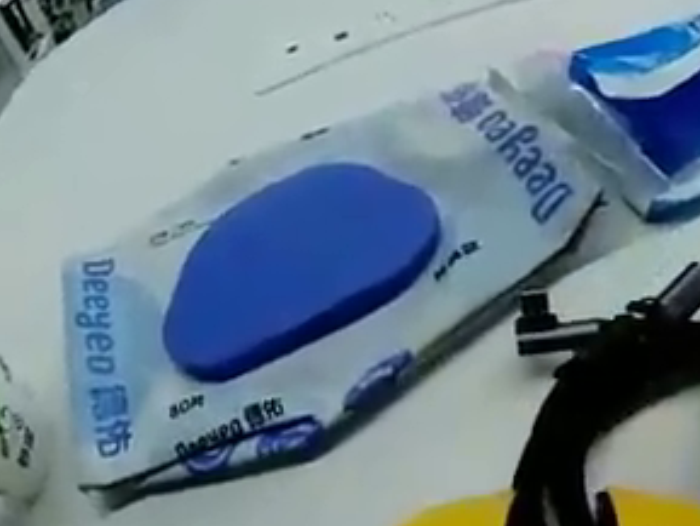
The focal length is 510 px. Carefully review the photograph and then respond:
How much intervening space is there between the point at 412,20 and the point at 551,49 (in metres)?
0.10

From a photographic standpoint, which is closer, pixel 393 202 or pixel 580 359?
pixel 580 359

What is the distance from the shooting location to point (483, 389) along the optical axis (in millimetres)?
145

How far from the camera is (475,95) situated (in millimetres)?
204

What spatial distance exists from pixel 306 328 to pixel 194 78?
0.889 ft

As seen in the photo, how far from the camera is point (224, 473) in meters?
0.16

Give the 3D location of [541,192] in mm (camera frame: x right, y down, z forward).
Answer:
(63, -24, 162)

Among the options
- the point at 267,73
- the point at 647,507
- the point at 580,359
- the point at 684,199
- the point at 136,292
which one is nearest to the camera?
the point at 647,507

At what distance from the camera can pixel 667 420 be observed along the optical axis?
118 mm

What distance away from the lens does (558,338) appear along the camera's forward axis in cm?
13.4

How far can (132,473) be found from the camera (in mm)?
161

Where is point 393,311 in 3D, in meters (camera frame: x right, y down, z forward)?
(0.014, 0.015, 0.165)

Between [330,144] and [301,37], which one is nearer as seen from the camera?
[330,144]

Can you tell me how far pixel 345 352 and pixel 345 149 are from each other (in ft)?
0.30

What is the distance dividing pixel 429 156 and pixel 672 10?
197mm

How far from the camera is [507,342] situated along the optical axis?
0.496ft

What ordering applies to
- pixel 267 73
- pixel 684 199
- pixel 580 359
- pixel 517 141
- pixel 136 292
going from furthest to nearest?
pixel 267 73 → pixel 136 292 → pixel 517 141 → pixel 684 199 → pixel 580 359

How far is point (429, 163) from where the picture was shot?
194 millimetres

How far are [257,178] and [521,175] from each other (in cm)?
11.4

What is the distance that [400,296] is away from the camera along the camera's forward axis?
168 mm

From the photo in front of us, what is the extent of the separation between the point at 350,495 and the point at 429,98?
0.534ft

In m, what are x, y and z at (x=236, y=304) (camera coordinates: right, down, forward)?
(-0.042, 0.014, 0.183)

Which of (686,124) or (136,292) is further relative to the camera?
(136,292)
